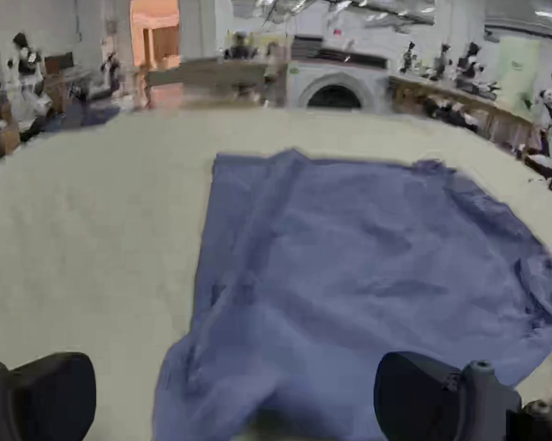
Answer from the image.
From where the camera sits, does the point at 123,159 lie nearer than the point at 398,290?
no
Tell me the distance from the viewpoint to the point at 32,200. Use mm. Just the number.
352
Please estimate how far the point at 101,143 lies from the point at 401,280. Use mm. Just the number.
733
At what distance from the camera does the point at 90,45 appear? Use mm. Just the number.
3861
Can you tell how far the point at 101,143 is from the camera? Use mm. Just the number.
594
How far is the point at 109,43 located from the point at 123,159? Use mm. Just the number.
6151
